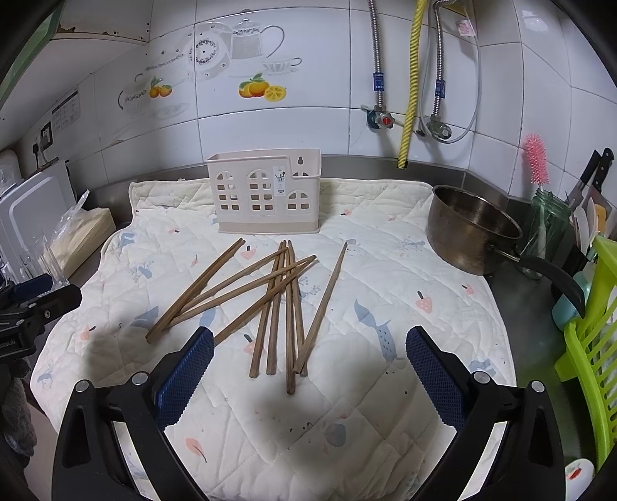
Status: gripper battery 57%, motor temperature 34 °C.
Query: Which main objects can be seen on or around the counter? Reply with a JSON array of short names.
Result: ["wooden sticks", "plastic basket", "pot with a handle", "quilted mat", "knives", "green rack", "pink brush", "yellow hose"]
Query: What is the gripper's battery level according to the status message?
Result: 57%
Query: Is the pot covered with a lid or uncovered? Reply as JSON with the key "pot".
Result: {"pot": "uncovered"}
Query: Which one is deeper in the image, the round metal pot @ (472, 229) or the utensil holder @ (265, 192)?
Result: Looks like the utensil holder.
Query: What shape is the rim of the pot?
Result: Round
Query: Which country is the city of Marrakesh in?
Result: Marrakesh is in Morocco.
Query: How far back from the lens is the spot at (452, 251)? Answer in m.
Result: It's 0.332 m away.
